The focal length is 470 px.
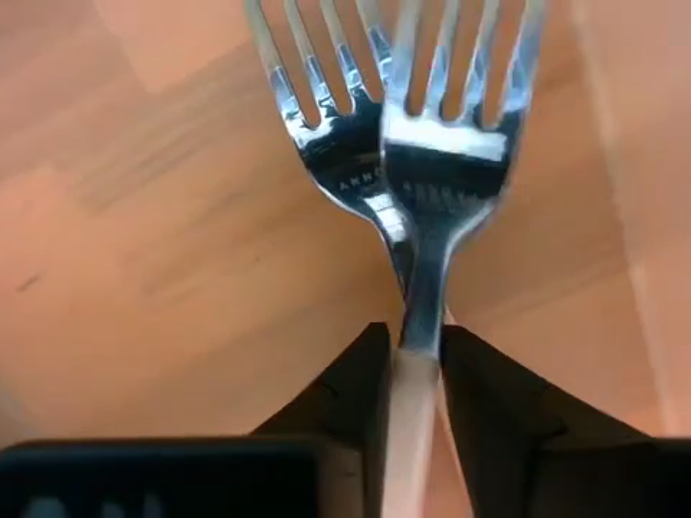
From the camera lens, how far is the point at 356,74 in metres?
0.097

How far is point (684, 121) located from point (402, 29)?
0.069m

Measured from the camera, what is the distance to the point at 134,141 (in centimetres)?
10.9

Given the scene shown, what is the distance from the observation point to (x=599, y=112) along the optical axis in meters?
0.103

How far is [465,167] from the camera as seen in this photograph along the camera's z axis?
3.75 inches

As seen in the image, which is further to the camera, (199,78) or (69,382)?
(69,382)

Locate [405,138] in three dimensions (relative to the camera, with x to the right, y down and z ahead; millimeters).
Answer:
(12, -25, 96)

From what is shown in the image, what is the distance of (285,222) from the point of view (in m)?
0.114

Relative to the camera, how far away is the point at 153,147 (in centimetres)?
11.0

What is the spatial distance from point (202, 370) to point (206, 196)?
48 millimetres

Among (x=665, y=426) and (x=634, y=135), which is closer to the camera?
(x=634, y=135)

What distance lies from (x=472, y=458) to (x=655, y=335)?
0.072 metres

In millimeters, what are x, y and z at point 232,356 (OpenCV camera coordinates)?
(-30, 26, 126)

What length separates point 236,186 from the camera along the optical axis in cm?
11.2

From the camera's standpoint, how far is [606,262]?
11.4 centimetres

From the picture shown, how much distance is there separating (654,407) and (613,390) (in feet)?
0.047

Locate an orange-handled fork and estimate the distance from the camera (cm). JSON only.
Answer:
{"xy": [448, 158], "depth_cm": 9.5}
